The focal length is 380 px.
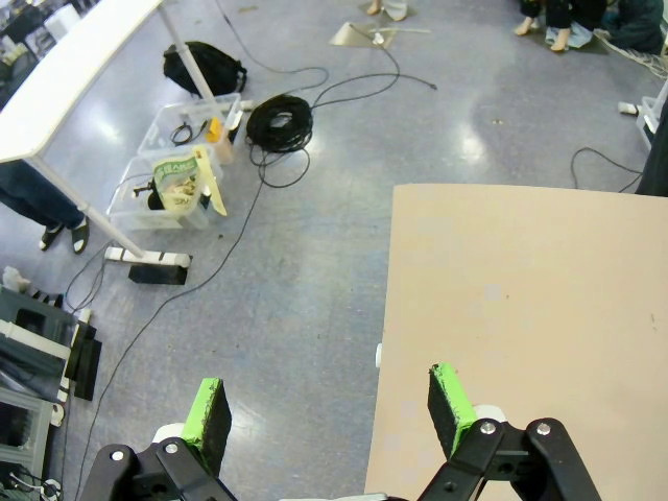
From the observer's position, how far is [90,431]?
1401mm

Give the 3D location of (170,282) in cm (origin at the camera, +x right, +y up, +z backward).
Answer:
(-69.6, -10.9, -160.7)

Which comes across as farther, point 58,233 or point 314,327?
point 58,233

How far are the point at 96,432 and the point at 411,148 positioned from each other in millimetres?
1940

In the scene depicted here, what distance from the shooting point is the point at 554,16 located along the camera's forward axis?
155.7cm

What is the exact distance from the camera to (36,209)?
1.754 meters

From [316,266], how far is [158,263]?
0.765m

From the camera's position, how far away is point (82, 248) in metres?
1.895

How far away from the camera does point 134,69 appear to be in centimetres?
271.9

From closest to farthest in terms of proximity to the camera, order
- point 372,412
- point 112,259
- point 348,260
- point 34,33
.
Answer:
1. point 372,412
2. point 348,260
3. point 112,259
4. point 34,33

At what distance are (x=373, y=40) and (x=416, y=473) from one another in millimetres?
2316

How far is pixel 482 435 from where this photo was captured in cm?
9.0

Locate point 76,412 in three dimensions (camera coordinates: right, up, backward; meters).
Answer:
(-1.209, -0.751, -1.454)

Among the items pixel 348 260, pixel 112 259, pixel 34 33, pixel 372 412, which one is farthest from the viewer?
pixel 34 33

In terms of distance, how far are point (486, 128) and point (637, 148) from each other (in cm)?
80.8

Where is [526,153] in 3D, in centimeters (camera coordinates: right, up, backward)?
(88.0, 45.6, -145.8)

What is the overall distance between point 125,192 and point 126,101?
1115mm

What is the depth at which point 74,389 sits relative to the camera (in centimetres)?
152.9

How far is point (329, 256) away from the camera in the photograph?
1.480m

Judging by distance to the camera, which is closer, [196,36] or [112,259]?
[112,259]

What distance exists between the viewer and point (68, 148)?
2.402 m

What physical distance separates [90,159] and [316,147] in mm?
1717

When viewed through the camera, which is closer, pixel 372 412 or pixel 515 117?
pixel 372 412
